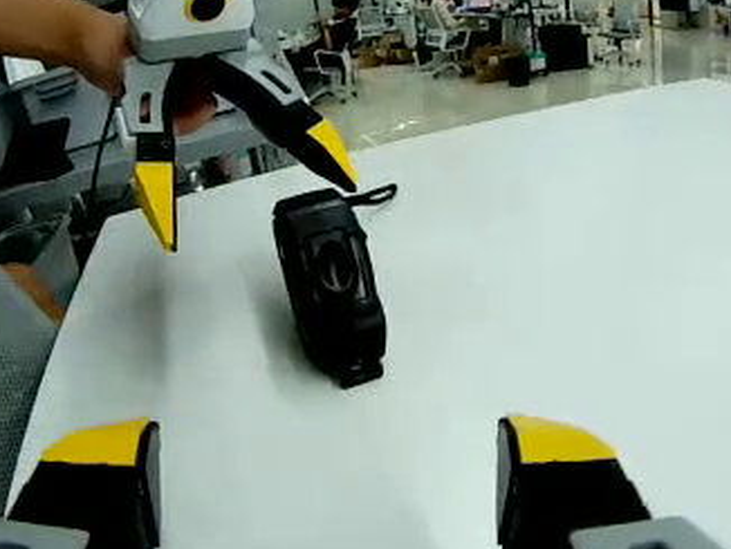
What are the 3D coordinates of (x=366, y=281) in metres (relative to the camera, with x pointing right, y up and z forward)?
(0.001, -0.004, 0.244)

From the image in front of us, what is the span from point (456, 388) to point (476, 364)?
0.069 ft

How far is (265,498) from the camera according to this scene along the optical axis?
191 millimetres

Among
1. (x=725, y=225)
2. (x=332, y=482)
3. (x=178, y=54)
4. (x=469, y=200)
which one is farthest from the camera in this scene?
(x=469, y=200)

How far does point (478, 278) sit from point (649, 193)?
21.2 cm

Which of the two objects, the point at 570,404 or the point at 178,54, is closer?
the point at 570,404

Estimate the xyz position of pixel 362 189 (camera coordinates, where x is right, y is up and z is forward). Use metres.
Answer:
(-0.003, 0.088, 0.484)

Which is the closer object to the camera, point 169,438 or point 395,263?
point 169,438

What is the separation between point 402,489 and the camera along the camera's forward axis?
0.622ft

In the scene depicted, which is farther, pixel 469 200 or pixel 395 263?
pixel 469 200

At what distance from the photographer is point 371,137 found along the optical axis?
10.749 ft

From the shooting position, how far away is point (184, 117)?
0.287 metres

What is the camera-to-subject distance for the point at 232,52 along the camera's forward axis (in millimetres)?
281

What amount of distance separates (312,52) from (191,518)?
188.93 inches

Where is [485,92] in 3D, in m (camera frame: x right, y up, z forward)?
(1.121, 1.620, 4.000)

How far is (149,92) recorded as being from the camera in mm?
247

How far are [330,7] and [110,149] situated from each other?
5.024 meters

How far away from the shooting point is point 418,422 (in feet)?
0.726

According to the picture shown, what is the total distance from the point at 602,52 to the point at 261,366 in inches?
221.42

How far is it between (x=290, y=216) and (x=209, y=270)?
6.36 inches

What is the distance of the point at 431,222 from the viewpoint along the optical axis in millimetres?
401

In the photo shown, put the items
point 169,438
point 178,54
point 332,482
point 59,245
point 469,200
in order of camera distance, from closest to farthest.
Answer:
1. point 332,482
2. point 169,438
3. point 178,54
4. point 469,200
5. point 59,245

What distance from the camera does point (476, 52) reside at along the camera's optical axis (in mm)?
4462
